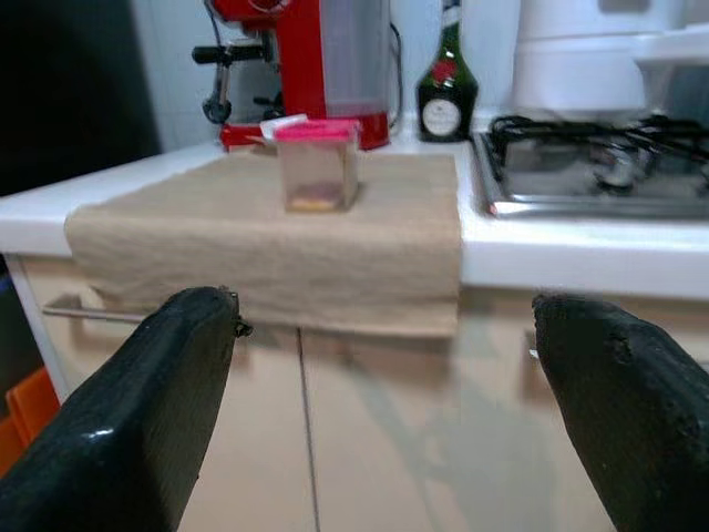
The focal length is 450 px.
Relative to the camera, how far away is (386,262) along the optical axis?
0.326 metres

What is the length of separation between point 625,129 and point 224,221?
50.4 centimetres

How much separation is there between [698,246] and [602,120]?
0.329 metres

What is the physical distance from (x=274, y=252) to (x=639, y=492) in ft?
0.981

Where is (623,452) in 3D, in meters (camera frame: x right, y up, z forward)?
(0.043, -0.030, 0.071)

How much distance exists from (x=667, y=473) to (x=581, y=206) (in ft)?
1.043

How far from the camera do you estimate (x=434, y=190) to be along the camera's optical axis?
435 millimetres

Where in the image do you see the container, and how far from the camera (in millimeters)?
[318, 165], 362 millimeters

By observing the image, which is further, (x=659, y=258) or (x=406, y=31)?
(x=406, y=31)

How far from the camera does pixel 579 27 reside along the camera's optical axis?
1.713 feet

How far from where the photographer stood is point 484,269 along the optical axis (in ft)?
1.048

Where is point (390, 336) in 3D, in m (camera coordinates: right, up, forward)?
(0.031, -0.064, 0.379)

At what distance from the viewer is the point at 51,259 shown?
0.423 m

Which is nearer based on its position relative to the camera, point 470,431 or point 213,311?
point 213,311

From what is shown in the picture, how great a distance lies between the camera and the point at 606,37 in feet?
1.683

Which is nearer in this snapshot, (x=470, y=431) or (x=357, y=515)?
(x=470, y=431)

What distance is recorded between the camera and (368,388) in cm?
40.7

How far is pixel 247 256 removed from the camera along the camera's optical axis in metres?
0.351
